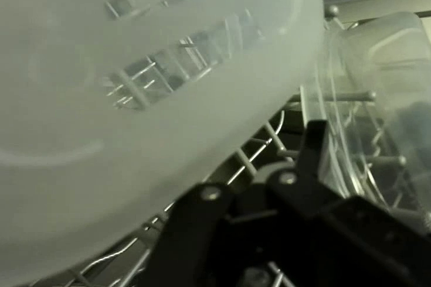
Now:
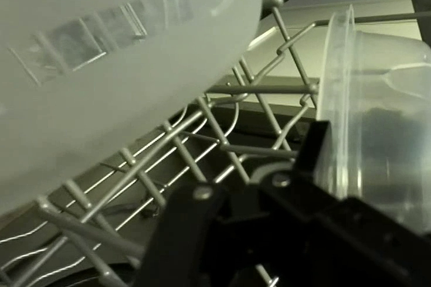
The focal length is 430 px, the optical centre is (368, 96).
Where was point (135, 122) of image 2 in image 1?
[222, 148]
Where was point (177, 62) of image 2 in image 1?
[253, 86]
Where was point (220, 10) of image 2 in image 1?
[286, 29]
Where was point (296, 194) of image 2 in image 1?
on the gripper
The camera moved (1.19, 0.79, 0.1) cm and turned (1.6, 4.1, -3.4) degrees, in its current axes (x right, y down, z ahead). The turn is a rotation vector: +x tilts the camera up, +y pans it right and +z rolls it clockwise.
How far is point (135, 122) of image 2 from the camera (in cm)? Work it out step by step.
Match in image 1: (222, 148)
Lens distortion: small
With the camera's turn undone = (222, 148) rotated by (-1.6, -4.1, 3.4) degrees = (183, 152)
Parallax in x = 183 − 135 = 48 px
Pixels from centre = 183 − 368 = -185 px
Depth = (focal length × move right − pixels from centre × move ahead) / parallax = (430 × 1.19 − (-185) × 0.1) / 48 = (511.7 − (-18.5)) / 48 = 530.2 / 48 = 11.0 cm
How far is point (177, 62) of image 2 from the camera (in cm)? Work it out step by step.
Match in image 1: (253, 86)
Lens distortion: small
With the camera's turn undone = (253, 86) rotated by (-1.6, -4.1, 3.4) degrees = (220, 90)
Parallax in x = 220 − 177 = 43 px
Pixels from centre = 220 − 368 = -148 px
Depth = (focal length × move right − pixels from centre × move ahead) / parallax = (430 × 1.19 − (-148) × 0.1) / 43 = (511.7 − (-14.8)) / 43 = 526.5 / 43 = 12.2 cm
